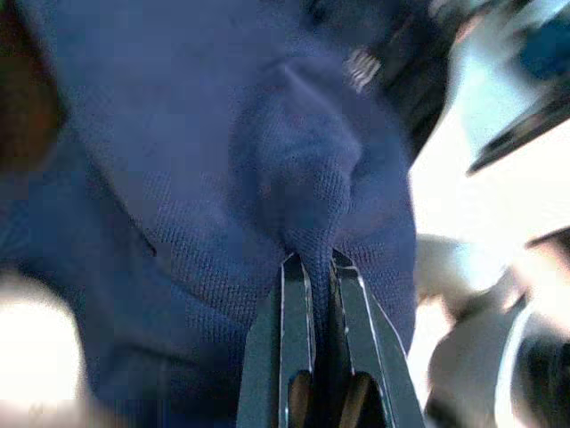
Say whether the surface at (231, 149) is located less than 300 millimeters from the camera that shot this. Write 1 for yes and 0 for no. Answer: 1
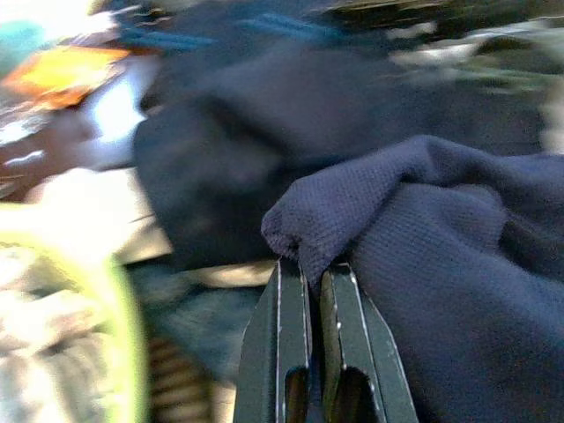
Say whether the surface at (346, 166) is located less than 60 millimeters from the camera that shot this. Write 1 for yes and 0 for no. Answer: 0
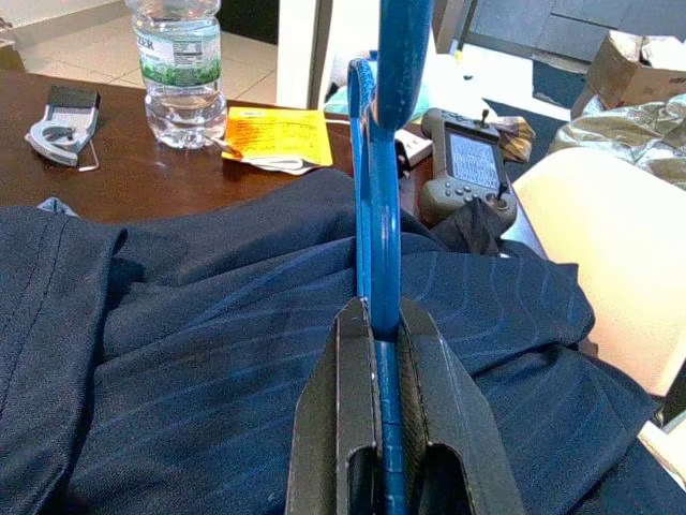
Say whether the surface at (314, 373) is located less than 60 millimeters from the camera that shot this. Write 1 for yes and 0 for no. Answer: 0
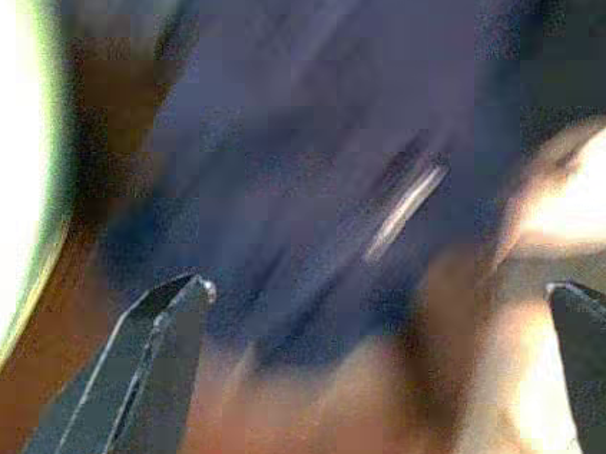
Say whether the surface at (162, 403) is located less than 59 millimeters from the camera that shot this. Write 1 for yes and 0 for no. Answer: 0
